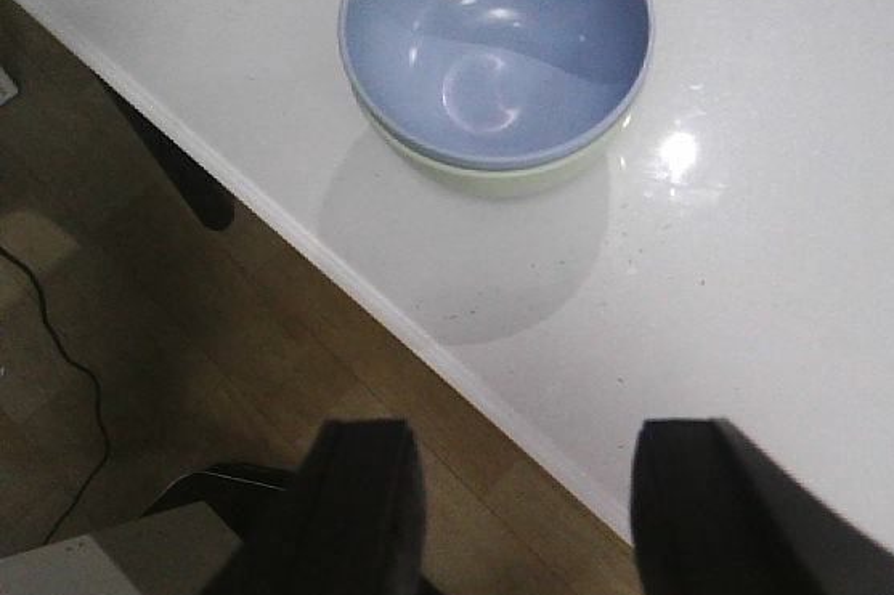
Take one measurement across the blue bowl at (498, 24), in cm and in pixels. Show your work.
Physical size ≈ 13.3 cm
Edges: (339, 36), (650, 36)
Size in the image = 650 - 339 = 311 px
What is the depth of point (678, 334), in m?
0.356
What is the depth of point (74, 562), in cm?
66.3
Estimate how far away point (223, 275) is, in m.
1.222
